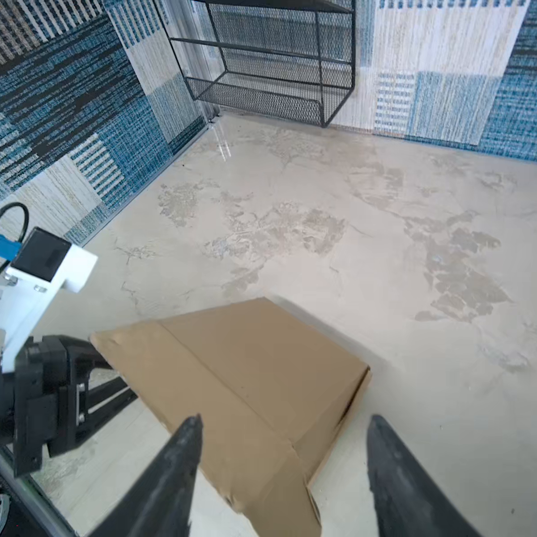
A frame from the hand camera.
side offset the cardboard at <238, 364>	1.3 in to the left
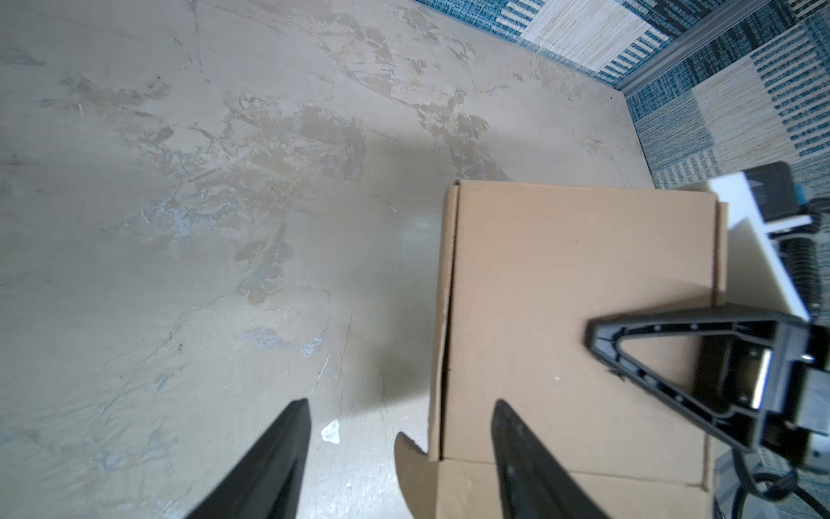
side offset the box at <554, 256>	3.7 in to the right
